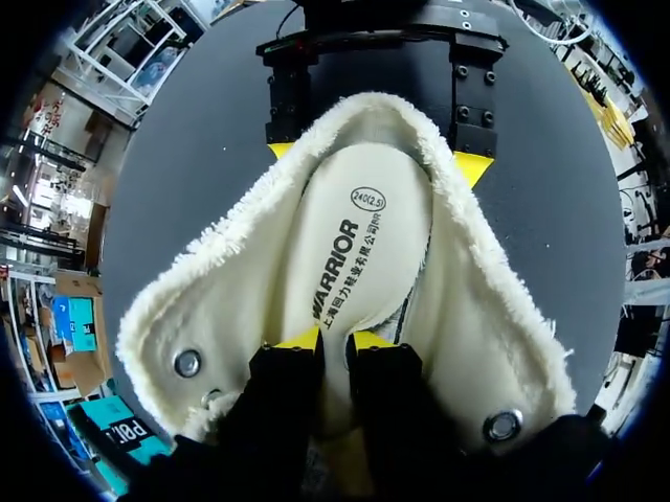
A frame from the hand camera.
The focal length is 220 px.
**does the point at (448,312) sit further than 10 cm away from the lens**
Nope.

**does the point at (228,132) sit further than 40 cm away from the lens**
Nope.

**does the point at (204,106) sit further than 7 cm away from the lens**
Yep.

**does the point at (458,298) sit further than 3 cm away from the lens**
Yep.

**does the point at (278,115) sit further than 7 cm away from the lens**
Yep.

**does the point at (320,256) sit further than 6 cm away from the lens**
Yep.

